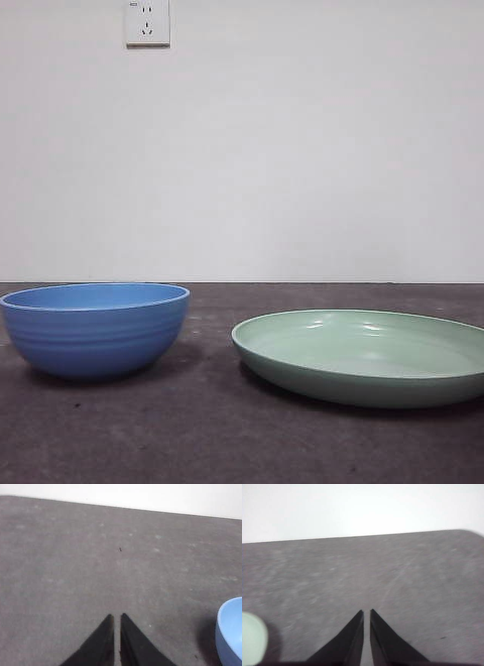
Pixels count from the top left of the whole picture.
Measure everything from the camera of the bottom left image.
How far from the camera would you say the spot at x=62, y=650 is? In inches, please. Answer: Approximately 10.3 inches.
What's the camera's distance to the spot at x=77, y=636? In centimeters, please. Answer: I'd estimate 28.0 centimeters.
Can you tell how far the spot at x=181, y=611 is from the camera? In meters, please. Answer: The camera is 0.345 meters from the spot at x=181, y=611.
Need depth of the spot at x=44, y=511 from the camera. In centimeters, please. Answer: Looks like 59.8 centimeters.
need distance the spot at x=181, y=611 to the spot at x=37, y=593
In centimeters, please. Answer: ~20.0 centimeters
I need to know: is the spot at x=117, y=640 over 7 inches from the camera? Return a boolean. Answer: true
